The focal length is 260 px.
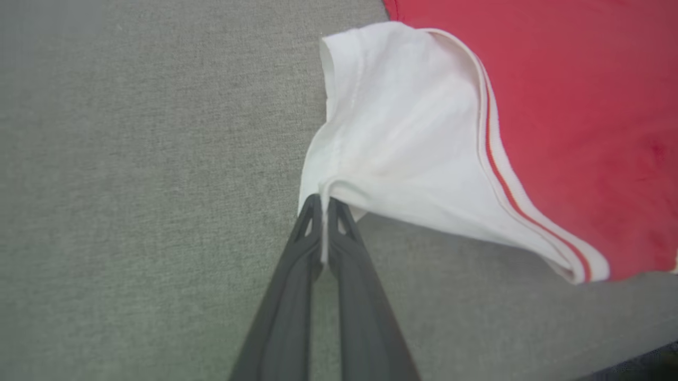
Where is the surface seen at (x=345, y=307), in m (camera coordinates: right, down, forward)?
(0.002, 0.031, 0.063)

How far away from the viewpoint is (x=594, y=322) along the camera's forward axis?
12.4 centimetres

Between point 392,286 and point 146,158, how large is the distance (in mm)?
143

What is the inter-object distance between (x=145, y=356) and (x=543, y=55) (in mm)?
292

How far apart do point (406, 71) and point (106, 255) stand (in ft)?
0.579

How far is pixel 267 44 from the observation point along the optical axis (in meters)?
0.167

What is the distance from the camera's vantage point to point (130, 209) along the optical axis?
127 millimetres

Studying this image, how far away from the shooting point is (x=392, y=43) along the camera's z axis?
133 millimetres

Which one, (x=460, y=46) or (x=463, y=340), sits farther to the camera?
(x=460, y=46)

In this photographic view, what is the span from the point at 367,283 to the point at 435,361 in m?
0.085

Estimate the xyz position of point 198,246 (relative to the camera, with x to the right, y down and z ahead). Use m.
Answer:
(-0.067, 0.031, 0.122)

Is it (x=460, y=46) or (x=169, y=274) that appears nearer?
(x=169, y=274)

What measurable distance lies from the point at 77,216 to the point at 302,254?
13.2 centimetres

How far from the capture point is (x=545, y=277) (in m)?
0.126

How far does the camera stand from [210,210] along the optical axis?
128mm

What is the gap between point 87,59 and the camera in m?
0.167

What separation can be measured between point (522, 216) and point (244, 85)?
16.7 centimetres

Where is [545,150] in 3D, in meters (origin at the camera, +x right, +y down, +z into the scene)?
(0.122, -0.019, 0.150)

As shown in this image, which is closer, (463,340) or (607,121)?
(463,340)

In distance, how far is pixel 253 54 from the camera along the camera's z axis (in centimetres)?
16.4

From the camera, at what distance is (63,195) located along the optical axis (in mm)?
129
